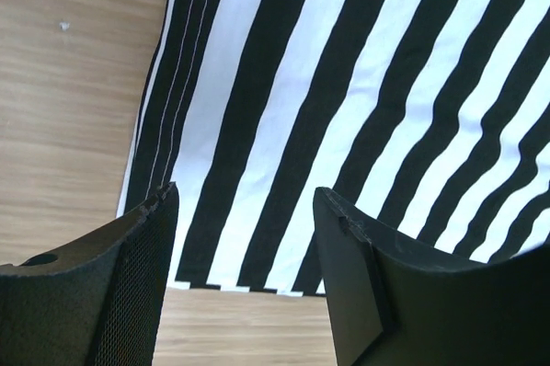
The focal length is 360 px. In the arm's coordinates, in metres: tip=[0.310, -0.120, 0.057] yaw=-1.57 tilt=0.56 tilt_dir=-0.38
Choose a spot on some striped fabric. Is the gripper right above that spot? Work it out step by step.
Striped fabric: at (367, 62)
Where the gripper would land: (230, 153)
Error right in the picture ≈ 0.072 m
Error up in the picture ≈ 0.046 m
Picture right, in the arm's axes = (cos(yaw), sin(yaw)) = (cos(-1.57), sin(-1.57)) = (0.001, -1.000)
Picture up, in the arm's axes = (-sin(yaw), cos(yaw)) = (1.000, 0.001)
Move = error right × picture right + error up × picture up = 0.072 × (0.001, -1.000) + 0.046 × (1.000, 0.001) = (0.046, -0.072) m
New position = tip + move = (0.310, -0.120) + (0.046, -0.072) = (0.356, -0.192) m
Length of the move = √(0.046² + (-0.072)²) = 0.085 m
Lined up (within 0.02 m)? 0.085 ≥ 0.02, so no
